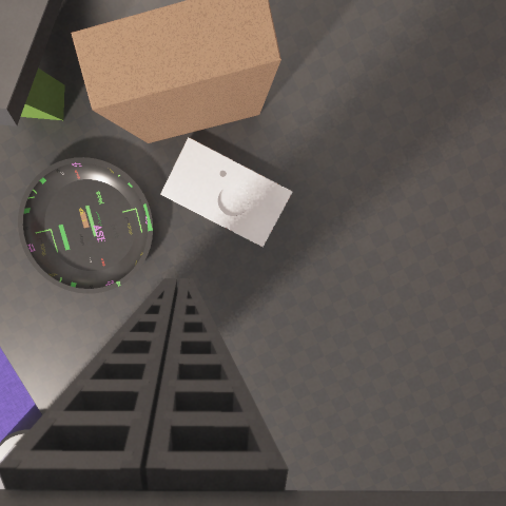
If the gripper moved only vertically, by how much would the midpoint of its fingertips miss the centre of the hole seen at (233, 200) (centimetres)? Approx. 3 cm
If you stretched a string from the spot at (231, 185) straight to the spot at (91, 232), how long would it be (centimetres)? Approx. 15 cm
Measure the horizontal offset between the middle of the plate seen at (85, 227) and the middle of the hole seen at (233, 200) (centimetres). Approx. 15 cm
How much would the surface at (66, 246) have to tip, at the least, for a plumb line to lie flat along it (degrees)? Approx. 90°
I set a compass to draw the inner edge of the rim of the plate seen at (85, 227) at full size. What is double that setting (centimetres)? Approx. 12 cm
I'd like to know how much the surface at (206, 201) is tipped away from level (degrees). Approx. 0°
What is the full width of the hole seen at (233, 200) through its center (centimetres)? Approx. 3 cm
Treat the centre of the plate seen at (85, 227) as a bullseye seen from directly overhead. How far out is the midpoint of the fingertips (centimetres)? Approx. 12 cm
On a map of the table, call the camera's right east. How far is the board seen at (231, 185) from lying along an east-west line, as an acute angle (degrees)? Approx. 28°
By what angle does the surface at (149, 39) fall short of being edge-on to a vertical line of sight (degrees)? Approx. 90°
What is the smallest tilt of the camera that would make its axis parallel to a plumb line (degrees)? Approx. 9°
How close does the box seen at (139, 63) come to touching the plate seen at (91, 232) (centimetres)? Approx. 3 cm
